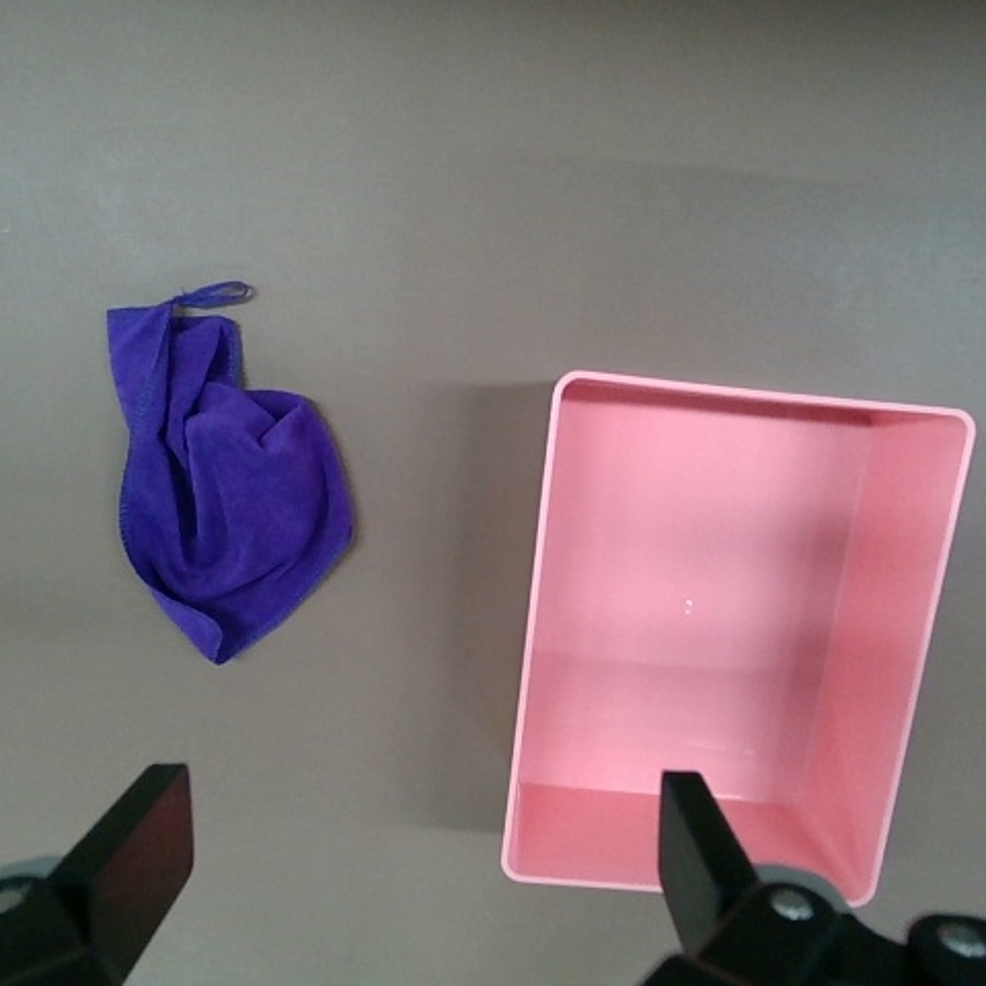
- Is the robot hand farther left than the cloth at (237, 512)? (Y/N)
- N
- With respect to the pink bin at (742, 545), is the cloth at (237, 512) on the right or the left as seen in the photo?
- left
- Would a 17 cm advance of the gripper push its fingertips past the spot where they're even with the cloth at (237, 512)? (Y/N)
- N
